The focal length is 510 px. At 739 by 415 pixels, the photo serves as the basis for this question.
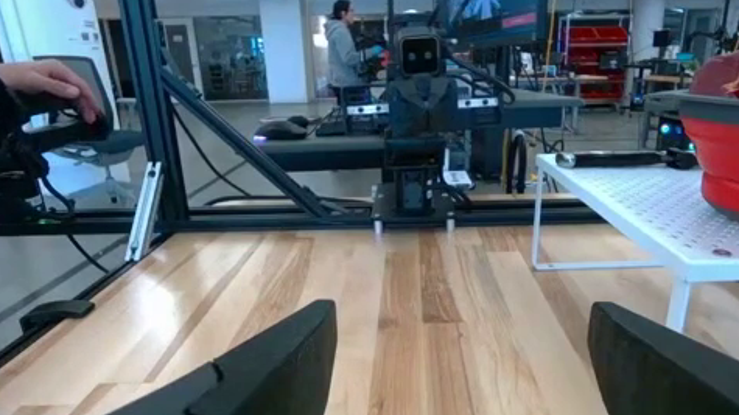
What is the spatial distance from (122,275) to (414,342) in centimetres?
38.8

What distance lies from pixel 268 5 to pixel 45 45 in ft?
4.96

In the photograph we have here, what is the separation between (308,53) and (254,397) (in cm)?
436.4

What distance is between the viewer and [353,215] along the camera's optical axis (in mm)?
772

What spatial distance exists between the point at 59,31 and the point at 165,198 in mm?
3261

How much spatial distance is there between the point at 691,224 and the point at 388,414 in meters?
0.25

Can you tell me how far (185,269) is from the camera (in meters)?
0.64

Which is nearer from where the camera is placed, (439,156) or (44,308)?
(44,308)

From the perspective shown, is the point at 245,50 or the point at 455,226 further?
the point at 245,50

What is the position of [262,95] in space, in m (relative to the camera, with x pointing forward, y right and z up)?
(4.262, -0.858, 0.905)

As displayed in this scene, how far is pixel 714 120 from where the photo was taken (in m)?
0.29

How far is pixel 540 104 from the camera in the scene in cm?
114.5

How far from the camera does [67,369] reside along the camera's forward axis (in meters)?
0.44

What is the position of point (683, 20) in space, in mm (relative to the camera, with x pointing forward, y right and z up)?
(4008, 2605, 1551)

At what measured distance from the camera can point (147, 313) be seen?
0.53 meters

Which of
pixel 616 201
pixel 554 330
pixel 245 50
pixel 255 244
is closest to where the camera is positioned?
pixel 616 201

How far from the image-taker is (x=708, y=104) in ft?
0.96

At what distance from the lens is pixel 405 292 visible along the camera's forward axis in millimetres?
552

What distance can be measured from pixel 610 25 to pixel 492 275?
4.11 meters

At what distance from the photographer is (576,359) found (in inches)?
16.02

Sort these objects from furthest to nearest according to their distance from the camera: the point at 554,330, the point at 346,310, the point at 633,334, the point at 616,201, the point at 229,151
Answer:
the point at 229,151
the point at 346,310
the point at 554,330
the point at 616,201
the point at 633,334

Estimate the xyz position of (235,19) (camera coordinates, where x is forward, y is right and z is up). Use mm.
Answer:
(4080, -1016, 1444)

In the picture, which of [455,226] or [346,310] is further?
[455,226]
